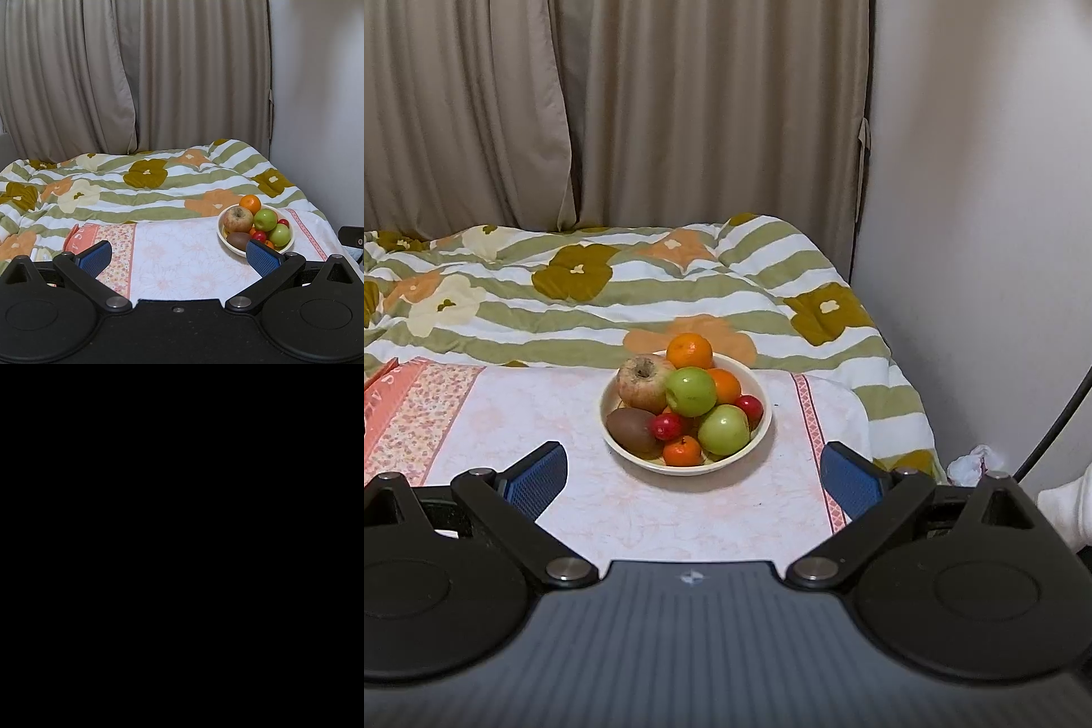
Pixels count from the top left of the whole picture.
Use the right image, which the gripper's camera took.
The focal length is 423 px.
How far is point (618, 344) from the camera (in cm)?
90.6
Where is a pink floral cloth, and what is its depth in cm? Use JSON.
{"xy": [628, 508], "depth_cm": 39.6}
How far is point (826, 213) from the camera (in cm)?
148.9
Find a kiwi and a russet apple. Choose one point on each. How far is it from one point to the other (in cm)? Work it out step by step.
Kiwi: pixel (632, 430), depth ≈ 43.2 cm
Russet apple: pixel (643, 382), depth ≈ 45.8 cm
Gap in the image plane ≈ 4.9 cm
Depth gap = 45.8 - 43.2 = 2.6 cm
Total distance = √(gap in the image plane² + depth gap²) = √(4.9² + 2.6²) = 5.5 cm
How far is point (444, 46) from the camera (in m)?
1.02
